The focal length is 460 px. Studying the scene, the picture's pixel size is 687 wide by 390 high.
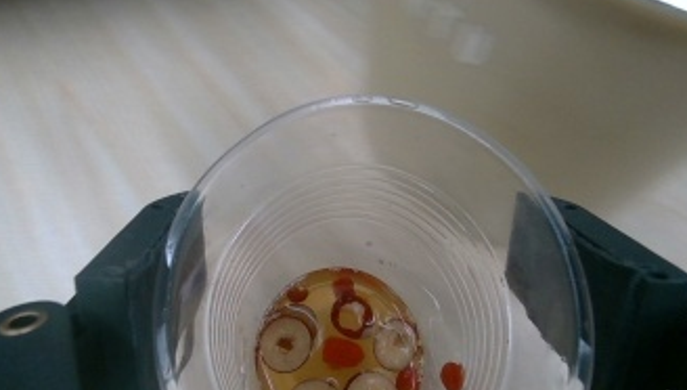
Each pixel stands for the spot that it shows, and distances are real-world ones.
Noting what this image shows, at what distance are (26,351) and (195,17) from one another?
24.2 cm

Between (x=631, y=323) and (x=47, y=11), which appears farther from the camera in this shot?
(x=47, y=11)

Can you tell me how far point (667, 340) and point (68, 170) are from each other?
8.80 inches

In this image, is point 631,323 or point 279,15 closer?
point 631,323

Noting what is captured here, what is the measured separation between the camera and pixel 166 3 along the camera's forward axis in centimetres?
26.2

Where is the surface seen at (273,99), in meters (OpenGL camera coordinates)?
(-0.036, 0.049, -0.232)

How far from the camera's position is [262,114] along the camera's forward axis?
22.7 cm

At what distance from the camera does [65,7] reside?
0.255m

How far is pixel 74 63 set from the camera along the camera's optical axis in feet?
0.772

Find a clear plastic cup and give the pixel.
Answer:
[375, 282]

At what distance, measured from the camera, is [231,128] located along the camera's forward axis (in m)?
0.222

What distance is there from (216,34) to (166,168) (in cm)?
9.1

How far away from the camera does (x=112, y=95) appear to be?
22.7 centimetres

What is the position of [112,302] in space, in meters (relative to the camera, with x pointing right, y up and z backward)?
(-0.034, -0.016, -0.064)

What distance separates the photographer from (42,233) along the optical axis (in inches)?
7.43

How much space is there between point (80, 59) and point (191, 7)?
0.228 feet

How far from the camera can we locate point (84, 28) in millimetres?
248

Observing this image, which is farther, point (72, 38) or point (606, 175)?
point (72, 38)
